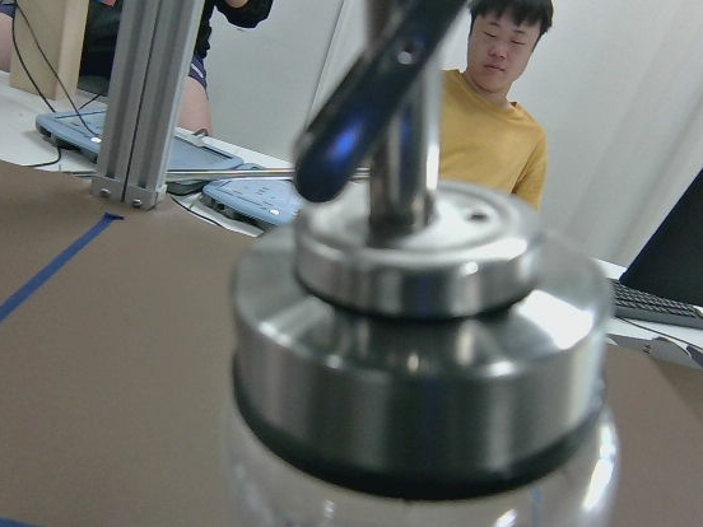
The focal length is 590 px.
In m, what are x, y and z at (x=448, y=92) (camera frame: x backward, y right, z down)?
(-1.582, 0.261, -0.460)

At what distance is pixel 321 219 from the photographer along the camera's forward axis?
245 millimetres

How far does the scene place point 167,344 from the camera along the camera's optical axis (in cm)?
42.5

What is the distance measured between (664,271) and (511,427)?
2.109 feet

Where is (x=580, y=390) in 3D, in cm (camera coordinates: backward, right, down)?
(-28.8, 11.1, 6.2)

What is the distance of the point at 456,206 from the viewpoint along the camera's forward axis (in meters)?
0.260

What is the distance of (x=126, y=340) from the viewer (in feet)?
1.355

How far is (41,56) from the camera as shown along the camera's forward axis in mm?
1167

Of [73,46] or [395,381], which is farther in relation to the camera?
[73,46]

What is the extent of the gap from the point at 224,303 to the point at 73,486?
220mm

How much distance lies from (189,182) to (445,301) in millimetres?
778

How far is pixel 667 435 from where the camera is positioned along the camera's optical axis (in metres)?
0.540

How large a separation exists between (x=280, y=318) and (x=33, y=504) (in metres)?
0.165

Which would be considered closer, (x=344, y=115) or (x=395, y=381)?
(x=344, y=115)

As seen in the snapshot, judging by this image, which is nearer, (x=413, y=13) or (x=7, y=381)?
(x=413, y=13)

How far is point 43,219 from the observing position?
525 millimetres

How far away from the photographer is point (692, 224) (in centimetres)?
73.5

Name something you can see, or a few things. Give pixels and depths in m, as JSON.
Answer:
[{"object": "shiny silver metal cap", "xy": [420, 341], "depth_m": 0.216}]
